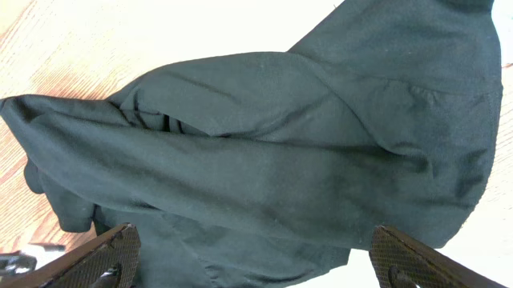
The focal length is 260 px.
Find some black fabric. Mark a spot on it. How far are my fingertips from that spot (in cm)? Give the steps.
Where the fingertips would meet: at (253, 238), depth ~ 9.5 cm
Black fabric: at (259, 153), depth ~ 29.4 cm
Forward = object depth - fingertip depth = 29.4 - 9.5 = 19.9 cm
Right of the fingertips ~ 0.6 cm
Down from the fingertips ~ -2.3 cm
Straight-line distance = sqrt(forward**2 + right**2 + down**2) = sqrt(19.9**2 + 0.6**2 + (-2.3)**2) = 20.0 cm
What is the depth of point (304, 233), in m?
0.292
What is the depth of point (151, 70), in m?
0.323
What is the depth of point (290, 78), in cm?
28.8
